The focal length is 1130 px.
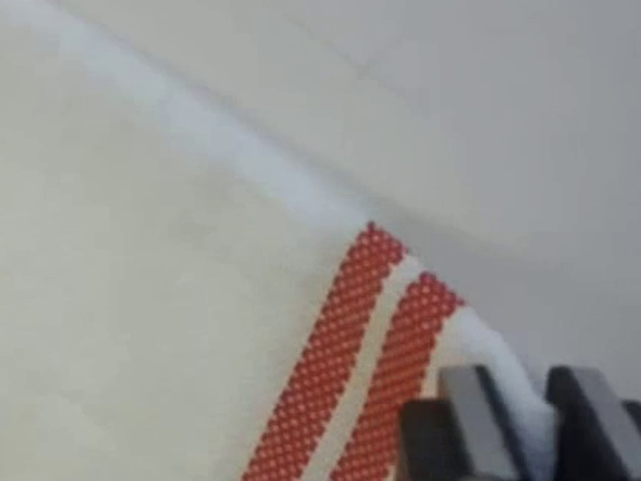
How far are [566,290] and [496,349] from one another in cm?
1.4

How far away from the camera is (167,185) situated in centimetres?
21.3

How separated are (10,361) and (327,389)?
74 millimetres

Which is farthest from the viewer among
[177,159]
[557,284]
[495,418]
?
[177,159]

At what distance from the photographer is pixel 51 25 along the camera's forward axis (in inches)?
8.92

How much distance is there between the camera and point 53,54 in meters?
0.226

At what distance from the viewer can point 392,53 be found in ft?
0.633

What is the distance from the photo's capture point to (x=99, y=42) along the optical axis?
0.221m

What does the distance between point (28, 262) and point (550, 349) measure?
0.108 m

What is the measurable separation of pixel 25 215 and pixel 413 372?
91mm

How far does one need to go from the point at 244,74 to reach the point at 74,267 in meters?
0.052

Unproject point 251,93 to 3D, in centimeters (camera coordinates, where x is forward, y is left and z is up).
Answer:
(20.6, 1.2, 2.6)

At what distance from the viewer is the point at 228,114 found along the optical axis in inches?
8.22

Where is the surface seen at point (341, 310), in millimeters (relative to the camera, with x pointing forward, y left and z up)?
(193, -4, -12)

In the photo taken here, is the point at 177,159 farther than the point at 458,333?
Yes

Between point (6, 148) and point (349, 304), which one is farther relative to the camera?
point (6, 148)

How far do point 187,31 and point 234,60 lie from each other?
0.040ft

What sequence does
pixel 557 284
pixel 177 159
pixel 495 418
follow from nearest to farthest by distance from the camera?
pixel 495 418 → pixel 557 284 → pixel 177 159

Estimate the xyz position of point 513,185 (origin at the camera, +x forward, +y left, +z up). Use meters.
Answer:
(0.182, -0.031, 0.009)

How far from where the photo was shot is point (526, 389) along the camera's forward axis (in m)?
0.169

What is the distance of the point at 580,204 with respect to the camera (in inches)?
6.96

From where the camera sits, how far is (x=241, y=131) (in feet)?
0.676
